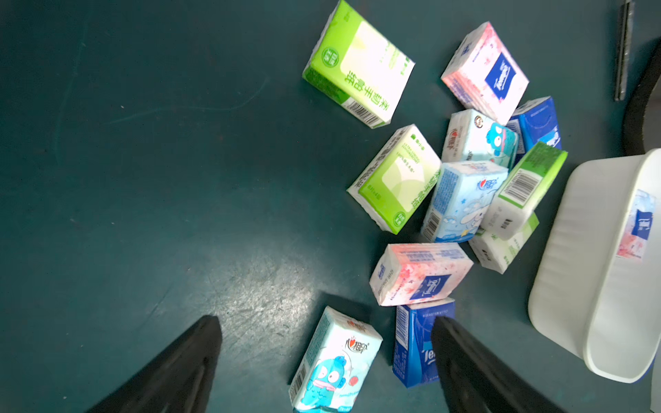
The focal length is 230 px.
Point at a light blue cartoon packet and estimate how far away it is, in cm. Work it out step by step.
Position in the image: (345, 343)
Edge pixels: (304, 355), (362, 382)
Apparent size = √((362 - 304)² + (382 - 355)²) = 64 px
Actual size ≈ 5.3 cm
Depth = focal length × actual size / apparent size = 230 × 5.3 / 64 = 19.0 cm
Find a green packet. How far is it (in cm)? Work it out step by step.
Position in the image: (356, 67)
Edge pixels: (320, 36), (400, 96)
Apparent size = √((400 - 320)² + (96 - 36)²) = 100 px
Actual size ≈ 7.1 cm
Depth = focal length × actual size / apparent size = 230 × 7.1 / 100 = 16.3 cm
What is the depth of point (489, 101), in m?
0.211
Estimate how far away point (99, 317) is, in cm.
15.3
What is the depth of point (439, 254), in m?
0.195
